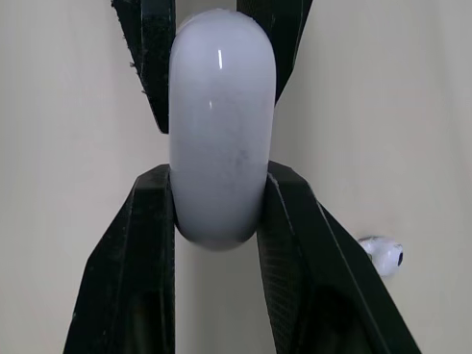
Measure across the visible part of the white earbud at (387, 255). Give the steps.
Physical span ≈ 1.8 cm
Edge pixels: (375, 237), (397, 270)
Apparent span = √((397 − 375)² + (270 − 237)²) = 40 px
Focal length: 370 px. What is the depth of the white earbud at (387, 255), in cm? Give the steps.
Depth = focal length × physical span / apparent span = 370 × 1.8 / 40 = 16.6 cm
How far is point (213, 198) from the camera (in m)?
0.074
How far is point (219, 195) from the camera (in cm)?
7.4
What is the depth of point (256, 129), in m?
0.072
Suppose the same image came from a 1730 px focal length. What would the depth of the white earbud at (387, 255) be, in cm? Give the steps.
Depth = focal length × physical span / apparent span = 1730 × 1.8 / 40 = 77.8 cm
